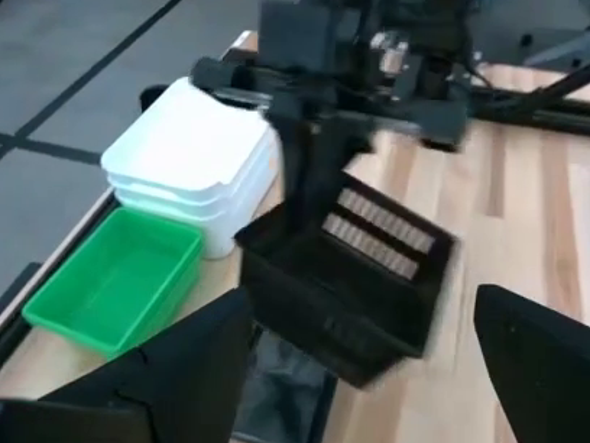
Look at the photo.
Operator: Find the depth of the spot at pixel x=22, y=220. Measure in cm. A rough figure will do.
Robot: 179 cm
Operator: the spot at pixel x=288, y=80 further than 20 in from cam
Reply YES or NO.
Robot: NO
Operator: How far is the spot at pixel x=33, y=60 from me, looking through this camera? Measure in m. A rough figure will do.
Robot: 2.58 m
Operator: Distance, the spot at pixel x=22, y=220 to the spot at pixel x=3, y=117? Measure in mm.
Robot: 732 mm
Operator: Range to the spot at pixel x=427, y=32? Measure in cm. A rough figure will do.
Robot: 70 cm
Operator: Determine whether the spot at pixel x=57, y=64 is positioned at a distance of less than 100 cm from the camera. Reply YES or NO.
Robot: NO
